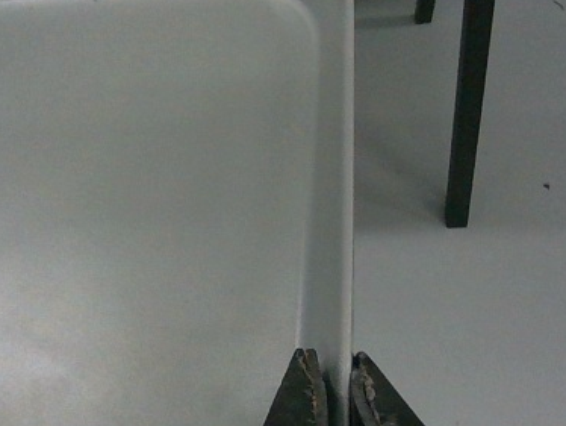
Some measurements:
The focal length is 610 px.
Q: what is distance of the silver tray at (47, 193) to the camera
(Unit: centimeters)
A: 13.0 centimeters
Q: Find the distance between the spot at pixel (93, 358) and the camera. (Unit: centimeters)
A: 10.9 centimeters
